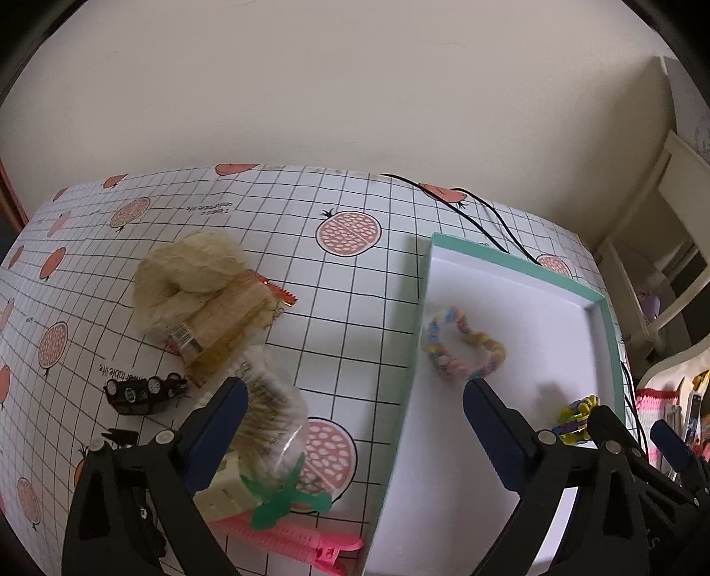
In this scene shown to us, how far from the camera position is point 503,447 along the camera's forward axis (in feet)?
0.227

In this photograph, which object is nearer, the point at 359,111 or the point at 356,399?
the point at 356,399

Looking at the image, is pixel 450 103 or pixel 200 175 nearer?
pixel 450 103

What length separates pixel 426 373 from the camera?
0.632ft

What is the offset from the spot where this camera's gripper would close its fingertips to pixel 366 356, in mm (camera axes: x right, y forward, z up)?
(10, 70, -4)

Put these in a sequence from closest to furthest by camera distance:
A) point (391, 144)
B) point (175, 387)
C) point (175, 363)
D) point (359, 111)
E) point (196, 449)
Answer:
point (196, 449) < point (175, 387) < point (175, 363) < point (359, 111) < point (391, 144)

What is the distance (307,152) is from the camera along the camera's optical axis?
0.350 metres

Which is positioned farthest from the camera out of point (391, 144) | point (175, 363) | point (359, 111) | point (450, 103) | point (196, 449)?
point (391, 144)

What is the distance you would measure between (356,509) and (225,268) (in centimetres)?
20.0

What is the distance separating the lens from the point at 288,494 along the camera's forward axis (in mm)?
127

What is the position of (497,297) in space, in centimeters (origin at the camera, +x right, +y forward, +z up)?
(13.8, 23.5, 0.6)

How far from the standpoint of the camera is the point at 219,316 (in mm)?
179

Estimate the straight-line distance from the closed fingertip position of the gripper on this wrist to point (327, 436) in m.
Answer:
0.067

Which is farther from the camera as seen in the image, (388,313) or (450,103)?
(450,103)

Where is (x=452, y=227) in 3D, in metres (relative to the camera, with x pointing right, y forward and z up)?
(0.114, 0.291, 0.089)

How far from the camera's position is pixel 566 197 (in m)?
0.321

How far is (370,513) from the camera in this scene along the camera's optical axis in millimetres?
138

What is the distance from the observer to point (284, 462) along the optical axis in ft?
0.430

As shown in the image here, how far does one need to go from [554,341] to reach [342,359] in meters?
0.206

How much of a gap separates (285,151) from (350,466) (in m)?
0.399

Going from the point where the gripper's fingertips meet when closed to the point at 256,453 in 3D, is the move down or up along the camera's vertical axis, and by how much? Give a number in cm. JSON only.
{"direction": "down", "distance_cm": 4.8}

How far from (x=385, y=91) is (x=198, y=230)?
285 millimetres

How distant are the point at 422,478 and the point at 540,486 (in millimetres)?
128

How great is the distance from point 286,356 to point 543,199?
43.9 centimetres

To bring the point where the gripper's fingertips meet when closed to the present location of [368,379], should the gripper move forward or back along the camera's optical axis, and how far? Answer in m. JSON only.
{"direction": "forward", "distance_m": 0.060}

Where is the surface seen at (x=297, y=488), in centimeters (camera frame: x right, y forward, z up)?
(-3.6, 14.5, -11.9)

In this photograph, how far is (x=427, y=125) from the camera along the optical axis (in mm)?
297
